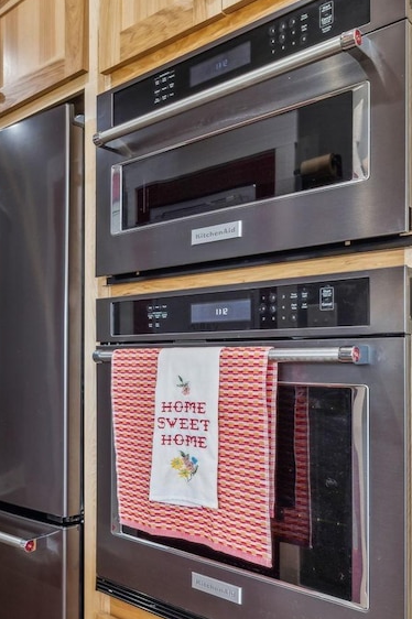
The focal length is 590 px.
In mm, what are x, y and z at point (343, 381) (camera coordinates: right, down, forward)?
(228, 124, 1008)

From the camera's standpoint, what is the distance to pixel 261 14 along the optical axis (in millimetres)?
1206

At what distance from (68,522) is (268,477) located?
0.64m

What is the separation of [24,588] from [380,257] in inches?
48.2

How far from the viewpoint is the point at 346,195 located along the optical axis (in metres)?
1.03

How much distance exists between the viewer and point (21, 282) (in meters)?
1.58

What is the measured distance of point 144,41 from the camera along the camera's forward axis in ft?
4.54

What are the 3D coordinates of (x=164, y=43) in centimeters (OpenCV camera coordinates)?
(-10, -58, 136)

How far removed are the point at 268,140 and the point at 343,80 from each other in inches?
6.6

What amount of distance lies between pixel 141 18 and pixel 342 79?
575 millimetres

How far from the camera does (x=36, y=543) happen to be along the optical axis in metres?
1.43

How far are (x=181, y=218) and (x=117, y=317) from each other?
11.3 inches

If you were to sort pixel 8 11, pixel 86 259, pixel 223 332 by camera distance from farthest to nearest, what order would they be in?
pixel 8 11 → pixel 86 259 → pixel 223 332

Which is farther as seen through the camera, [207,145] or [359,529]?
[207,145]

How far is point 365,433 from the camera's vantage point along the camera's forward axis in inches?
38.6

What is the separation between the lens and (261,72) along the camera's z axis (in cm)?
111

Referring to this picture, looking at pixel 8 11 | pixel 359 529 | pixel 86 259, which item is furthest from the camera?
pixel 8 11

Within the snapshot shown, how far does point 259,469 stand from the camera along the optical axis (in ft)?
3.48

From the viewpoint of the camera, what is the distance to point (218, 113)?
48.7 inches

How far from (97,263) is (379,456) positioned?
0.80 m

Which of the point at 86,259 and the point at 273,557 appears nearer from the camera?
the point at 273,557

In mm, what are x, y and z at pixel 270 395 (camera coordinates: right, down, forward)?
(115, 158, 1068)

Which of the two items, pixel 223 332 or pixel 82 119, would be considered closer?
pixel 223 332
